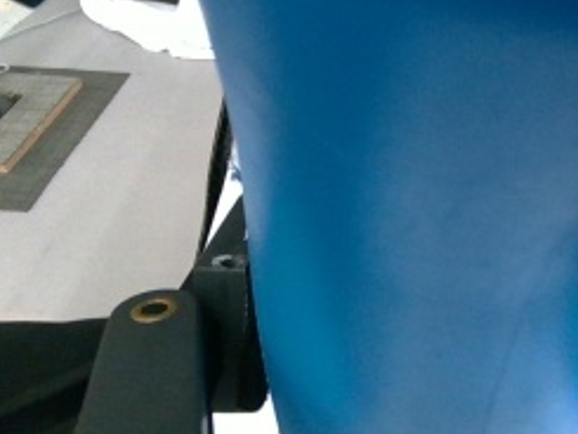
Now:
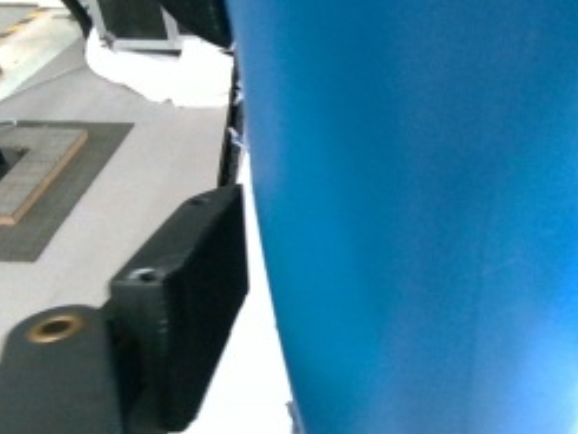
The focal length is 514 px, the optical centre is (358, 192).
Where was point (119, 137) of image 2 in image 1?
[114, 87]
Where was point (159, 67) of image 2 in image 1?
[156, 15]
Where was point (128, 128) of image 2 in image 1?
[124, 78]
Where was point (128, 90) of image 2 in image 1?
[124, 38]
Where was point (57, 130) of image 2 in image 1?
[51, 78]
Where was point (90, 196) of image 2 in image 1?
[85, 147]
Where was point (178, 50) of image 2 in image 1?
out of view
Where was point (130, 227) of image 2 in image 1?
[126, 180]
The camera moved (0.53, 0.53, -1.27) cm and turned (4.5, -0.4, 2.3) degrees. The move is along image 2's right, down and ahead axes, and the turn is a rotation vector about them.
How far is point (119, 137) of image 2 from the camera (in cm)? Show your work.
Same point in image 1: (114, 87)
Lens distortion: small
Without the rotation = (114, 87) rotated by (-4.5, 0.4, -2.3) degrees = (118, 138)
Parallax in x = 118 − 119 = -1 px, too small to triangulate
Estimated depth ≈ 151.5 cm
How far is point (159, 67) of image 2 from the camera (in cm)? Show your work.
Same point in image 1: (156, 15)
Lens distortion: small
Without the rotation = (156, 15) rotated by (-4.5, 0.4, -2.3) degrees = (159, 67)
Parallax in x = 159 − 159 = 0 px, too small to triangulate
Estimated depth ≈ 171.3 cm
